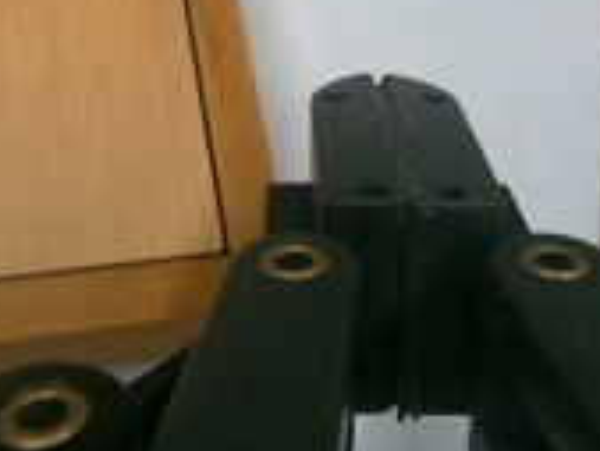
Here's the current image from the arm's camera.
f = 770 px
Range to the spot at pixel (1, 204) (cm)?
13.0 cm
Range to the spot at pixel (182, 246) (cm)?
12.9 cm
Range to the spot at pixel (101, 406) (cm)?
6.2 cm
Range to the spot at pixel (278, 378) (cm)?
6.2 cm
